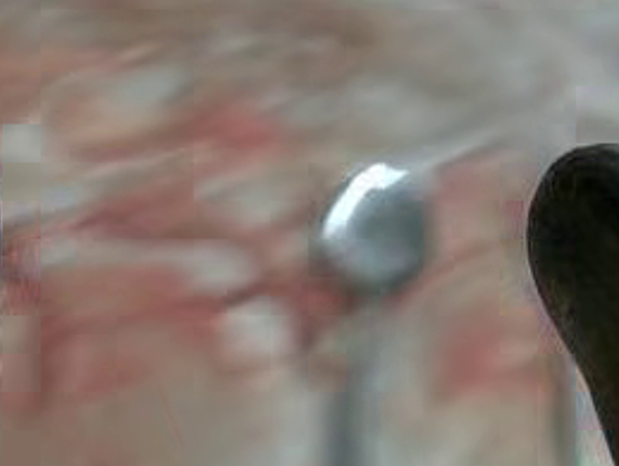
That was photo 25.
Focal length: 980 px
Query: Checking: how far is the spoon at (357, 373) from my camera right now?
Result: approximately 29.2cm
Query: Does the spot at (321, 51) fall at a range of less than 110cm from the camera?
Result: yes
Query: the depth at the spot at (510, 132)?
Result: approximately 44.4cm
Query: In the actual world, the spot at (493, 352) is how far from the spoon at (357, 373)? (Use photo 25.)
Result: approximately 4.7cm
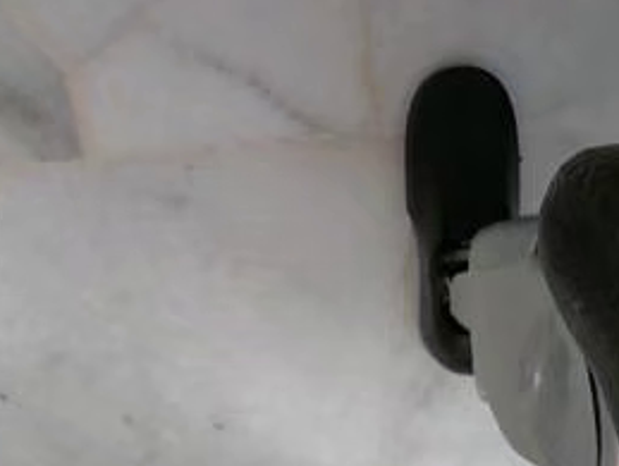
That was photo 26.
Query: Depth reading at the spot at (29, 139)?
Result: approximately 65.6cm
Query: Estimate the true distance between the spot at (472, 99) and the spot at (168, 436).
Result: approximately 31.4cm
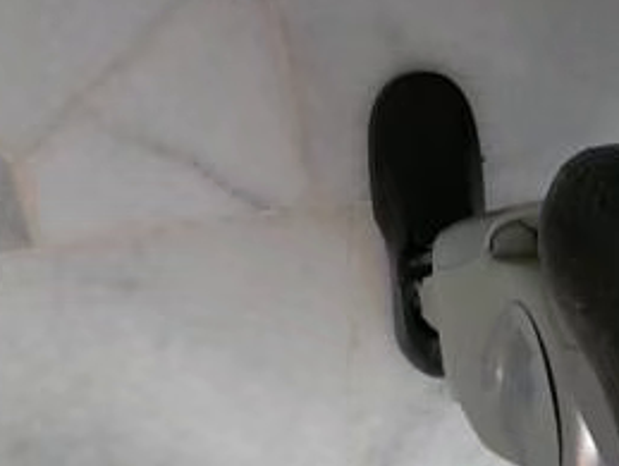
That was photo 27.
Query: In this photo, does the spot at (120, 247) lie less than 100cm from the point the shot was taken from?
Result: yes
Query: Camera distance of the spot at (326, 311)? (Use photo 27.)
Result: approximately 67.9cm
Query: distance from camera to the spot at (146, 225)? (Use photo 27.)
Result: approximately 66.9cm
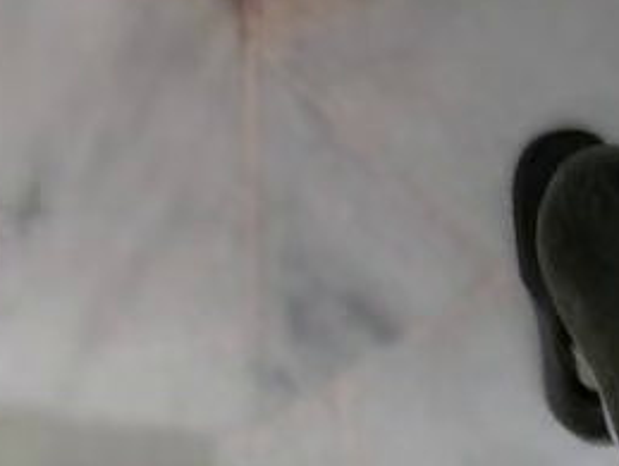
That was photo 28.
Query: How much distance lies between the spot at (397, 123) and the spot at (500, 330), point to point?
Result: approximately 15.4cm
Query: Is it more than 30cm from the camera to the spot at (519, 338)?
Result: yes
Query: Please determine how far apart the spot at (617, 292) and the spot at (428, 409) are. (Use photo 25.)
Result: approximately 20.0cm
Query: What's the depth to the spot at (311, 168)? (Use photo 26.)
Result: approximately 66.0cm
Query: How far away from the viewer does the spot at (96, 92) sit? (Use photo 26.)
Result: approximately 65.0cm
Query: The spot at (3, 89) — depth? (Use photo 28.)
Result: approximately 67.9cm
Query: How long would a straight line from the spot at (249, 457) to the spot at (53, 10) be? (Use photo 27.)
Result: approximately 34.0cm
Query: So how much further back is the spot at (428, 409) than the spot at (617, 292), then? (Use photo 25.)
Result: approximately 19.5cm
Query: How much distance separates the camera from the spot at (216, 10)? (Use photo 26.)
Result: approximately 64.0cm
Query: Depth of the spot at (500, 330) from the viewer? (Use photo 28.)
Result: approximately 67.3cm
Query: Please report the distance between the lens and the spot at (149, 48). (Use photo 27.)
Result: approximately 64.8cm
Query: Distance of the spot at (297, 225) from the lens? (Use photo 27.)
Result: approximately 67.0cm
